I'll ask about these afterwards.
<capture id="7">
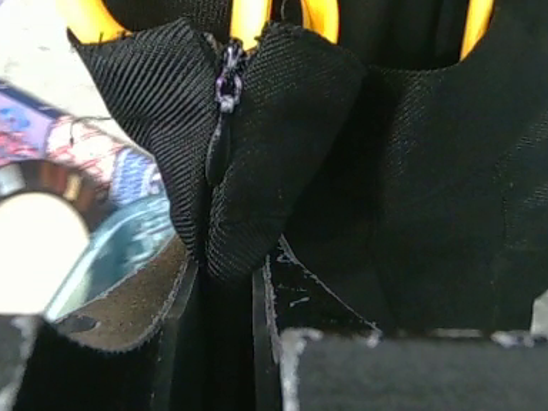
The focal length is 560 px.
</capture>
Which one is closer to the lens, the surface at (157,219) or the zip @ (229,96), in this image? zip @ (229,96)
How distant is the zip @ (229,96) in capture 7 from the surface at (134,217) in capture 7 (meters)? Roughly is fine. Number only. 0.35
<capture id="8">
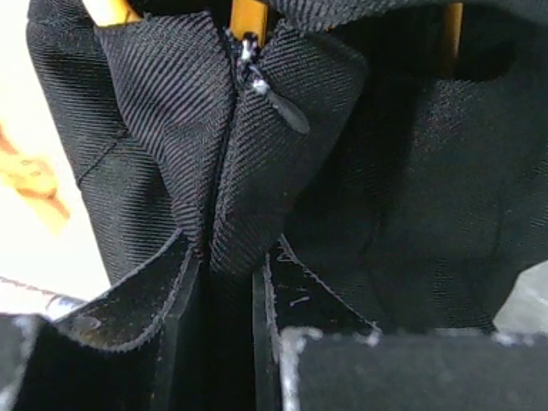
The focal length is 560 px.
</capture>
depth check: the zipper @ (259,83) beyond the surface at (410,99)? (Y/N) N
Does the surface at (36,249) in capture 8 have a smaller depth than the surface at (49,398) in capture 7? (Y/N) N
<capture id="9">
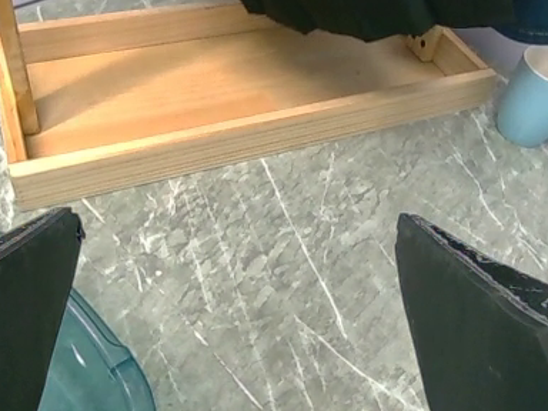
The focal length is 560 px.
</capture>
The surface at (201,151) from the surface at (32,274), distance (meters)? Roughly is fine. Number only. 0.46
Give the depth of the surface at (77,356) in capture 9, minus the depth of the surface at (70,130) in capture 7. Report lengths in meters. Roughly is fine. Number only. -0.16
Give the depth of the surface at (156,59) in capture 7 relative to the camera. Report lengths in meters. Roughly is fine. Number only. 0.09
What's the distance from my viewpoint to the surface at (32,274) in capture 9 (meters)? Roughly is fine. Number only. 0.12
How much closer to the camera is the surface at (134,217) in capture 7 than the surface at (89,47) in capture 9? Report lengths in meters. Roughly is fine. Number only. 0.24
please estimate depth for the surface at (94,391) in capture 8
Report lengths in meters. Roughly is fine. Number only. 0.05
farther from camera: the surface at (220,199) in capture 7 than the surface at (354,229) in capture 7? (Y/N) N
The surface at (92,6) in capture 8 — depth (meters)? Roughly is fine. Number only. 0.10
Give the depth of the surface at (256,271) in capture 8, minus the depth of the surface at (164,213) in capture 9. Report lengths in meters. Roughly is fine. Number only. -0.44
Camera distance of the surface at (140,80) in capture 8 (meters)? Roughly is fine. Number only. 0.10
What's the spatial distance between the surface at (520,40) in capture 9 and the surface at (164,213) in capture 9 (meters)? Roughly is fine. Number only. 0.41
